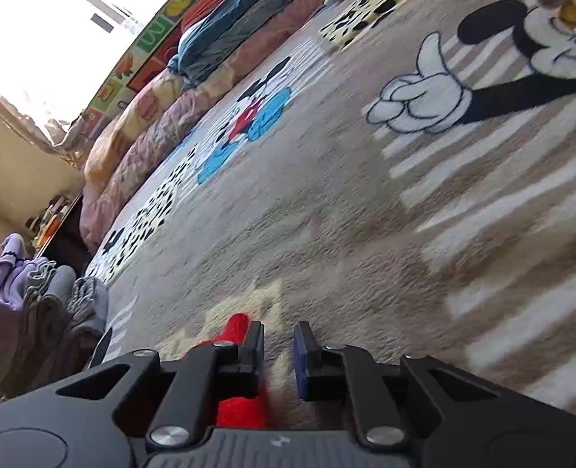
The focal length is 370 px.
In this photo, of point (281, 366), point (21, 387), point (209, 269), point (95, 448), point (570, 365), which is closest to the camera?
point (95, 448)

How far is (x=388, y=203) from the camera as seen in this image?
16.9cm

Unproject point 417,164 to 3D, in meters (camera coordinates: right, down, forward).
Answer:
(0.063, -0.034, 0.170)

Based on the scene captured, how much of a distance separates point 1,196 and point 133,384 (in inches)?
96.10

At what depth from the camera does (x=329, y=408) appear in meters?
0.118

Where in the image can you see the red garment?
(236,330)

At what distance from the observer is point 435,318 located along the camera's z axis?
114 millimetres

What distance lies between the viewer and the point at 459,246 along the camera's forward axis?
0.123 metres

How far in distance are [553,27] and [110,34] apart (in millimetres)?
1694

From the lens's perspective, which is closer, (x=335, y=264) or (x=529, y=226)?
(x=529, y=226)

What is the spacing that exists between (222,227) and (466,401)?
265 mm

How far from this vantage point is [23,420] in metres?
0.048

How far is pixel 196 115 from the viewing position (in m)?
1.003

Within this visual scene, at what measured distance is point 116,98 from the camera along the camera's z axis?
141.4 centimetres

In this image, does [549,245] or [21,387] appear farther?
[21,387]

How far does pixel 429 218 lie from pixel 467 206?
0.017 m

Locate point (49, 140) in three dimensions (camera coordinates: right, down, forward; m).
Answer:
(-1.089, -0.438, 1.384)

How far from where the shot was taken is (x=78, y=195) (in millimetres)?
1660
